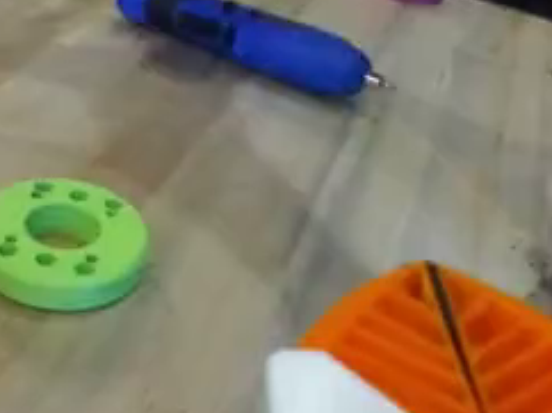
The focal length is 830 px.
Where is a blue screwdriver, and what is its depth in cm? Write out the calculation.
Position in the image: (286, 49)
Endpoints: (244, 65), (261, 13)
Size in the image = sqrt((261 - 244)^2 + (65 - 13)^2) = 55 px
Real size: about 4.1 cm
Depth = focal length * real size / size in the image = 830 * 4.1 / 55 = 61.9 cm
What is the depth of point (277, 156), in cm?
56.1
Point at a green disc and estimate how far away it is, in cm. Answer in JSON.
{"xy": [58, 231], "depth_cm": 43.8}
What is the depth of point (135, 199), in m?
0.486
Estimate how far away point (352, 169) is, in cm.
56.8
